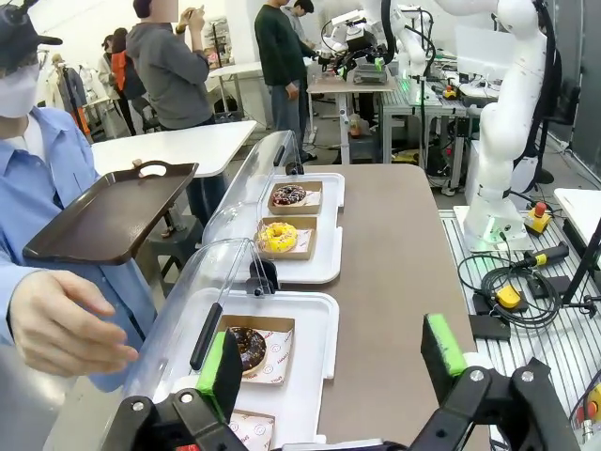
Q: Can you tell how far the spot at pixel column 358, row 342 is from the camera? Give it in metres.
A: About 0.574 m.
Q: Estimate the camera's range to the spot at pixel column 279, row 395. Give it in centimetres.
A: 50.0 cm or so.
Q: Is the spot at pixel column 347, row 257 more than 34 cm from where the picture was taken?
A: Yes
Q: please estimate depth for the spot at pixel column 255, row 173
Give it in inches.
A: Roughly 28.4 in from the viewpoint.
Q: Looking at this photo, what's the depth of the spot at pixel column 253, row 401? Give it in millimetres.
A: The spot at pixel column 253, row 401 sits about 493 mm away.
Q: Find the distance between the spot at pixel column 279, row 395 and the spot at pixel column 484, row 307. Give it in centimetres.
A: 54.9 cm or so.
